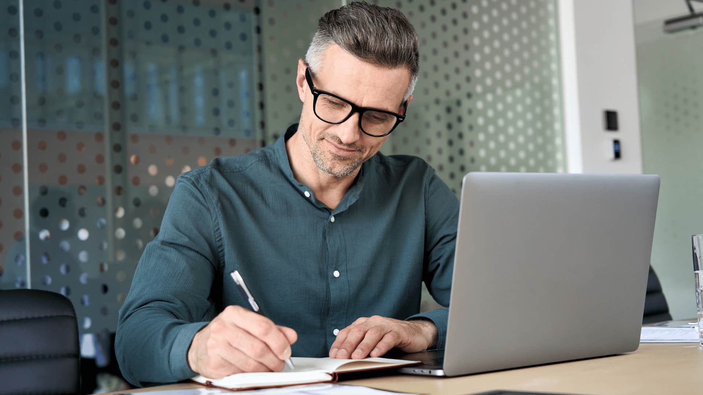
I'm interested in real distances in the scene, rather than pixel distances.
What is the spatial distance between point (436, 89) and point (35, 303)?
2.42 meters

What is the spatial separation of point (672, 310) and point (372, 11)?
11.2ft

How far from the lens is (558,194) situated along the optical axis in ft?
3.16

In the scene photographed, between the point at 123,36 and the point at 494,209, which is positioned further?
the point at 123,36

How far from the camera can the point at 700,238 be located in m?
1.17

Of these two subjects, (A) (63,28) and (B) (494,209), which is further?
(A) (63,28)

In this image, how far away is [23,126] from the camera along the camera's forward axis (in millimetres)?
2248

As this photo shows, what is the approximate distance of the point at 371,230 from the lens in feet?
5.12

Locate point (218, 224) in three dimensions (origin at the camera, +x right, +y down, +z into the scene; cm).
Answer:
(-27, 5, 139)

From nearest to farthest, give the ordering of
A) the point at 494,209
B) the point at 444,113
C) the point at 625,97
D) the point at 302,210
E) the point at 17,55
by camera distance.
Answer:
the point at 494,209 < the point at 302,210 < the point at 17,55 < the point at 444,113 < the point at 625,97

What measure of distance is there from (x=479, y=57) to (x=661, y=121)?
1498mm

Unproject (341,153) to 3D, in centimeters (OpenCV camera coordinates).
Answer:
(-2, -9, 144)

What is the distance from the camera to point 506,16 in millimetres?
3605

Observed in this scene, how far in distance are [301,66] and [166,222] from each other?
17.8 inches

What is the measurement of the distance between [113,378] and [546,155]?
2.47m

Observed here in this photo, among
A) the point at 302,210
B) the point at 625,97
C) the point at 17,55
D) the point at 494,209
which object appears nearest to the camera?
the point at 494,209

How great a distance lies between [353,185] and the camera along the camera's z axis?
1582mm

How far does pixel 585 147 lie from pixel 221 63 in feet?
6.88

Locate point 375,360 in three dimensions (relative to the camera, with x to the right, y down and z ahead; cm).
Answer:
(4, 24, 102)

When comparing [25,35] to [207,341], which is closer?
[207,341]

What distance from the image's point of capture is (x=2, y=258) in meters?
2.17

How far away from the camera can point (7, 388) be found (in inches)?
43.6

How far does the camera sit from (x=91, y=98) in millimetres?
2357
